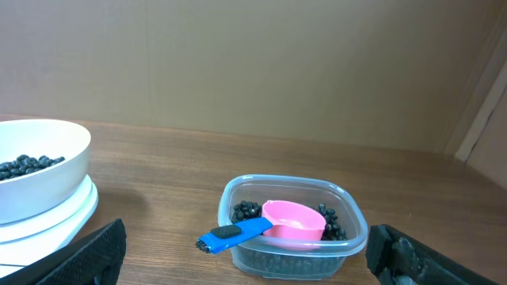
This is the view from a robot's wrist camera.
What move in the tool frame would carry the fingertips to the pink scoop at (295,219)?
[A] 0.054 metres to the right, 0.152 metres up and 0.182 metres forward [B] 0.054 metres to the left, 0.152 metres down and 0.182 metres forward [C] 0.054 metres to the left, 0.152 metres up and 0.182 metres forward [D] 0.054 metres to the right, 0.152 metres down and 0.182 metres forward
D
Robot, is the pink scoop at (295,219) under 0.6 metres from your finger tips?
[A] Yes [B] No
A
